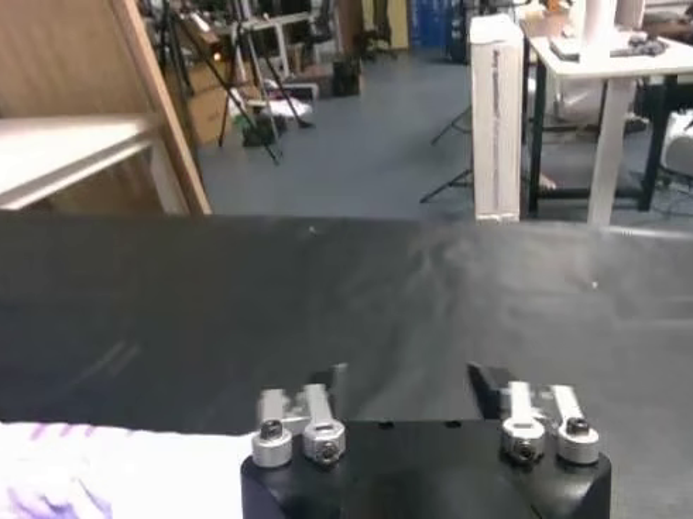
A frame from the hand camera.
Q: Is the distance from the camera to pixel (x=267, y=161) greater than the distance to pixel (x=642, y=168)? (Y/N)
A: Y
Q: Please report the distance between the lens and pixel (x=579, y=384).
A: 28 cm
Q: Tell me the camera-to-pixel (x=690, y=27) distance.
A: 187 cm
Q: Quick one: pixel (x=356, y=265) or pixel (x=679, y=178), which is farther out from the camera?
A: pixel (x=679, y=178)
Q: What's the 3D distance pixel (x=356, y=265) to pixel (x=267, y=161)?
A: 308 cm
